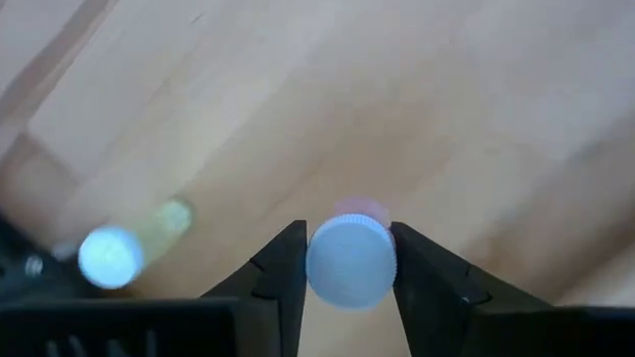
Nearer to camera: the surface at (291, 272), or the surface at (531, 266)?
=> surface at (291, 272)
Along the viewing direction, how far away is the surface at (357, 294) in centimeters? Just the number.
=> 9.5
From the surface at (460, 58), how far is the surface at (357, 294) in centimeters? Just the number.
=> 14.0
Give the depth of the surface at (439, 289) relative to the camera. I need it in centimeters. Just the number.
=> 6.9
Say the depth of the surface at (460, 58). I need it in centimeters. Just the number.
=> 17.3
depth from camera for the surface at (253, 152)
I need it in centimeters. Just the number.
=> 19.5
